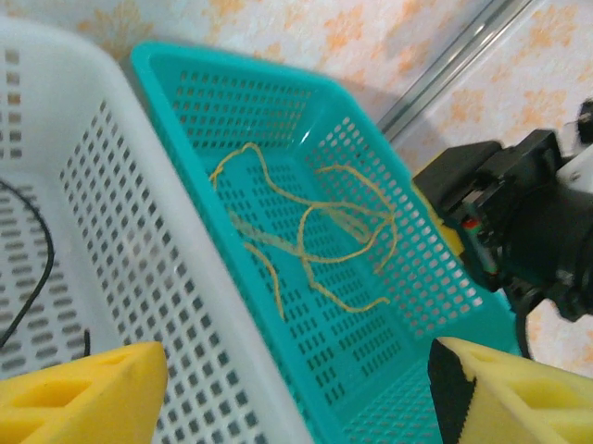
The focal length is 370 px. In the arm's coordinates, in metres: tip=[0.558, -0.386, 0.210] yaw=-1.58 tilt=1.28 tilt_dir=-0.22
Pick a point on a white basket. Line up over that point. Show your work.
White basket: pixel (141, 275)
Where the gripper would land: below the image
Offset right in the image: about -0.030 m
Offset up in the image: about 0.087 m
Image right, in the arm's axes = (cos(yaw), sin(yaw)) = (cos(-1.58), sin(-1.58)) = (-0.009, -1.000)
Image up, in the arm's axes = (-sin(yaw), cos(yaw)) = (1.000, -0.009)
Move = offset right * image right + offset up * image up = -0.030 * (-0.009, -1.000) + 0.087 * (1.000, -0.009) = (0.087, 0.029) m
New position = tip + move = (0.558, -0.386) + (0.087, 0.029) = (0.645, -0.357) m
Distance to move = sqrt(0.087^2 + 0.029^2) = 0.092 m
Lined up already (within 0.02 m)? 0.092 >= 0.02, so no
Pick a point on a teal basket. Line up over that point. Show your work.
Teal basket: pixel (353, 369)
Where the gripper would land: below the image
Offset right in the image: about 0.177 m
Offset up in the image: about 0.093 m
Image right, in the arm's axes = (cos(yaw), sin(yaw)) = (cos(-1.58), sin(-1.58)) = (-0.009, -1.000)
Image up, in the arm's axes = (-sin(yaw), cos(yaw)) = (1.000, -0.009)
Move = offset right * image right + offset up * image up = 0.177 * (-0.009, -1.000) + 0.093 * (1.000, -0.009) = (0.091, -0.178) m
New position = tip + move = (0.558, -0.386) + (0.091, -0.178) = (0.649, -0.564) m
Distance to move = sqrt(0.091^2 + (-0.178)^2) = 0.200 m
Lined up already (within 0.02 m)? 0.200 >= 0.02, so no
